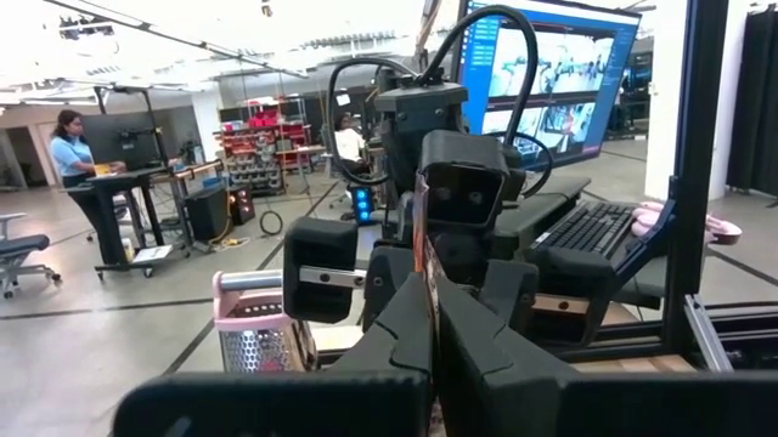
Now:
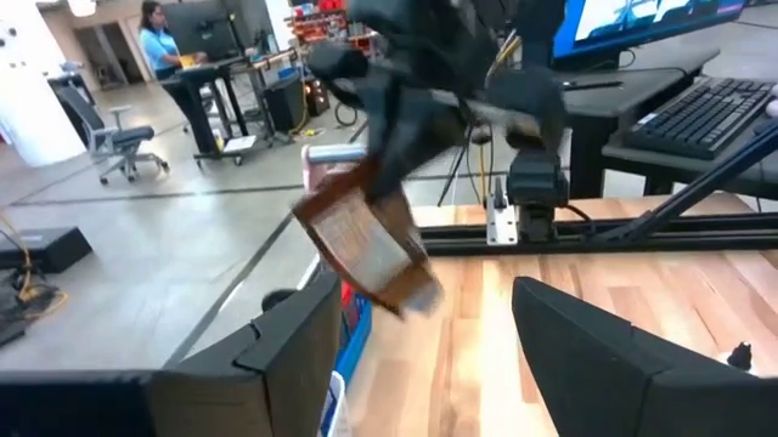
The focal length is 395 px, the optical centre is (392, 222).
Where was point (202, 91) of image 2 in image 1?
[115, 199]
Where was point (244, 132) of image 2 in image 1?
[159, 242]
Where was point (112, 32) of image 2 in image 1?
[18, 136]
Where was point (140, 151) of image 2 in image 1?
[27, 262]
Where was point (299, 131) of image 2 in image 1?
[221, 241]
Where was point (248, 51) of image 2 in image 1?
[172, 162]
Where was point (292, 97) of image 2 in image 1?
[215, 207]
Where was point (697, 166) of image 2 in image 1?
hidden
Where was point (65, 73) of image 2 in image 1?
out of view
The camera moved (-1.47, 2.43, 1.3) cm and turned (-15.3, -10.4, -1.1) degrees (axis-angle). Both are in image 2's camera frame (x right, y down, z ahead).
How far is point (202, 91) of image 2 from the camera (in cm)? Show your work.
Match in image 1: (115, 199)
Lens distortion: small
With the camera's turn undone = (115, 199) rotated by (15.3, 10.4, 1.1) degrees = (202, 92)
Shift in y = 92 - 91 = 1 px, too small to triangulate
Estimated depth ≈ 394.2 cm
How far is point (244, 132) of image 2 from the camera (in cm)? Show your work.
Match in image 1: (159, 242)
Lens distortion: small
With the camera's turn undone = (159, 242) rotated by (15.3, 10.4, 1.1) degrees = (244, 134)
Shift in y = 134 - 132 = 2 px, too small to triangulate
Estimated depth ≈ 429.0 cm
